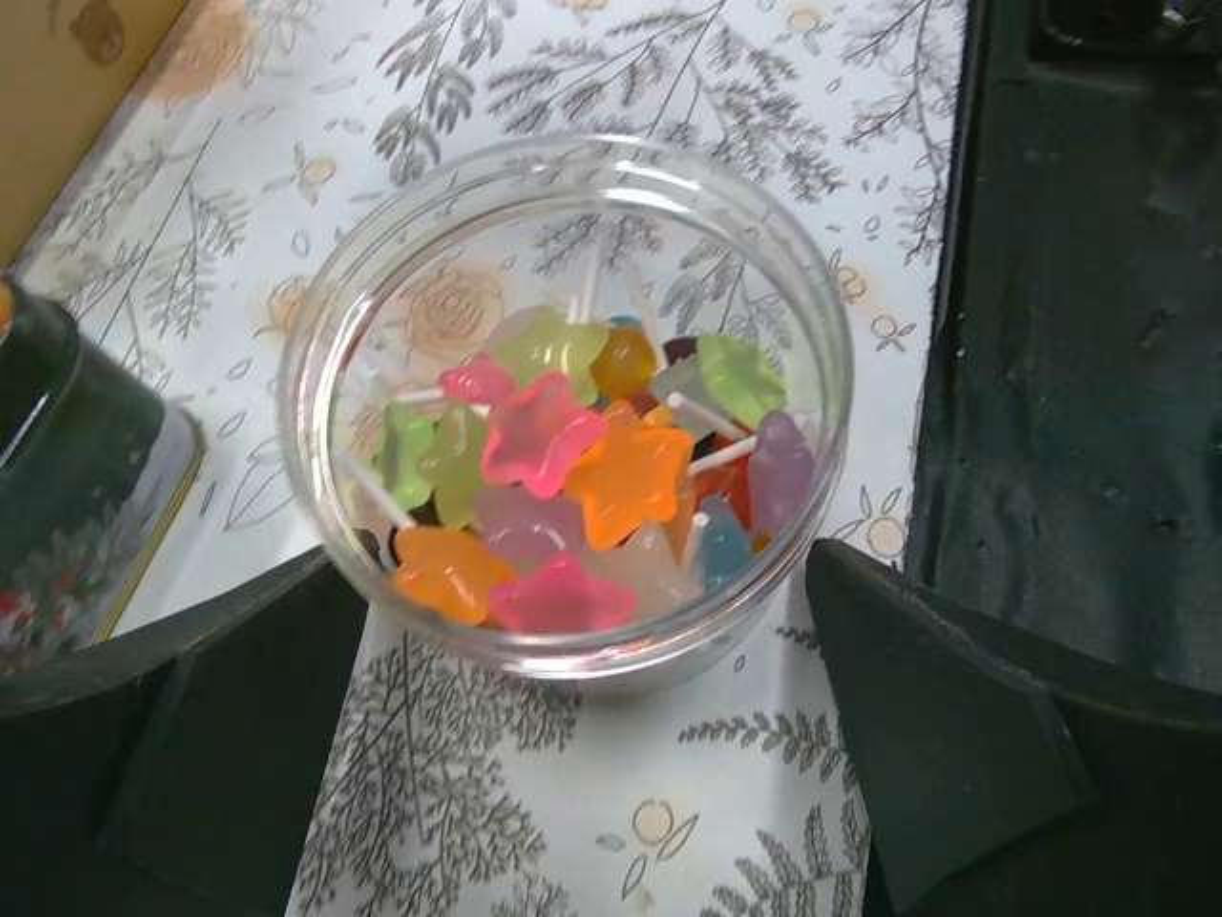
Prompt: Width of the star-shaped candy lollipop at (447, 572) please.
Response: 1.8 cm

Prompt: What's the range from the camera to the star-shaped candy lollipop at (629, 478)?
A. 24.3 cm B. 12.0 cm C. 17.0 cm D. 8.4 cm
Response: B

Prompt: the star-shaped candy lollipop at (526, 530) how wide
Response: 1.6 cm

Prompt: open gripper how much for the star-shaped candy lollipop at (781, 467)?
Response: 1.0 cm

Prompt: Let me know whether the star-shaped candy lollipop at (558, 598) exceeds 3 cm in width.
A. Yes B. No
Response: B

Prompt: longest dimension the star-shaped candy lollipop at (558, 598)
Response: 2.2 cm

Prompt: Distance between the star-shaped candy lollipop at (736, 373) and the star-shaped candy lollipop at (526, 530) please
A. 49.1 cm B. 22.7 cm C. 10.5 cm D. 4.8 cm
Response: D

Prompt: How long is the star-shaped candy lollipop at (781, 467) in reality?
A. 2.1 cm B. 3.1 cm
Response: A

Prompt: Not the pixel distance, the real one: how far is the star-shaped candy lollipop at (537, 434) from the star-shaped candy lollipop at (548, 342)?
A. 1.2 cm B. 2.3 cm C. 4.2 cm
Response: B

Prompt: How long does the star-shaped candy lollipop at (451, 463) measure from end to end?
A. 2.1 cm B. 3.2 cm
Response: A

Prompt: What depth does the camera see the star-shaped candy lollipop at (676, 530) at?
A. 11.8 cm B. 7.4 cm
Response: A

